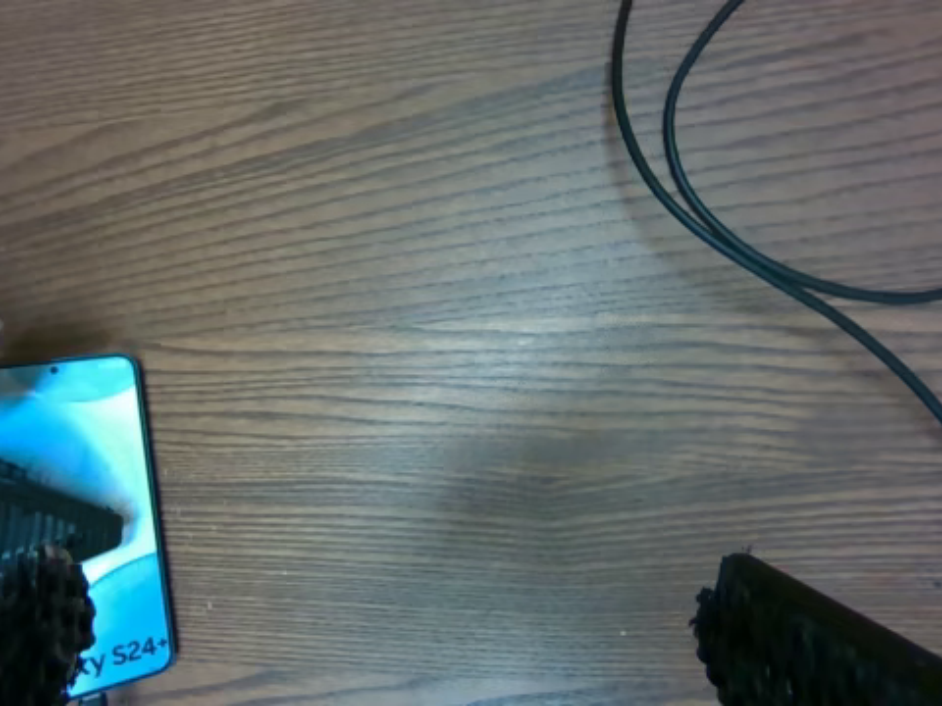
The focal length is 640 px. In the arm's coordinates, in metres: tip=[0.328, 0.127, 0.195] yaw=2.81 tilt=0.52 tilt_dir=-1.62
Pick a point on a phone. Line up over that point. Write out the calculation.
Phone: pixel (55, 412)
Going straight down, the gripper lands at: (475, 454)
Gap right in the picture ≈ -0.202 m
Gap up in the picture ≈ 0.017 m
Picture right, in the arm's axes = (cos(yaw), sin(yaw)) = (cos(2.81), sin(2.81)) = (-0.946, 0.326)
Picture up, in the arm's axes = (-sin(yaw), cos(yaw)) = (-0.326, -0.946)
Move = gap right × picture right + gap up × picture up = -0.202 × (-0.946, 0.326) + 0.017 × (-0.326, -0.946) = (0.186, -0.082) m
Goal = tip + move = (0.328, 0.127) + (0.186, -0.082) = (0.514, 0.045) m
Length of the move = √(0.186² + (-0.082)²) = 0.203 m
Lined up to begin with (within 0.02 m)? 0.203 ≥ 0.02, so no
